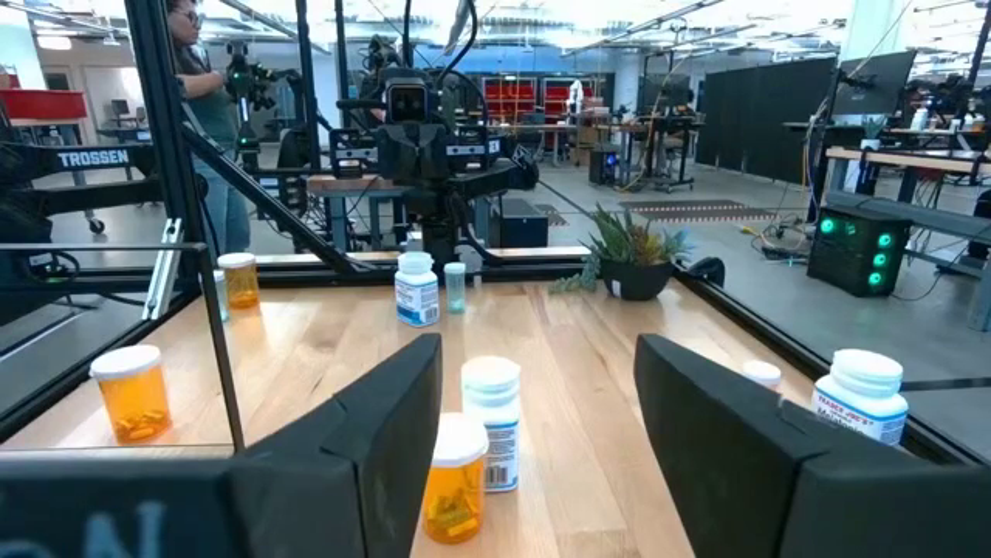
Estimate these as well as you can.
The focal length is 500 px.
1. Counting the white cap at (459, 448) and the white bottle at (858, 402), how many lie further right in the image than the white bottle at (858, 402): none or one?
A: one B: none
B
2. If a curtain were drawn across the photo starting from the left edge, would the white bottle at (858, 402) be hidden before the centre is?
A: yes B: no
B
